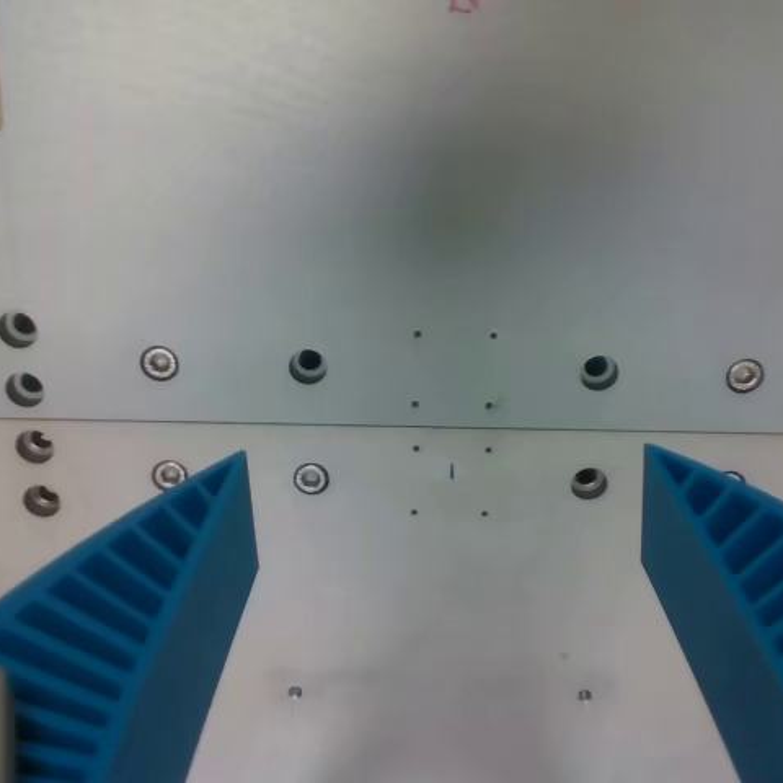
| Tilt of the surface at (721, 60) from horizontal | 0 deg |
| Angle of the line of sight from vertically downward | 22 deg |
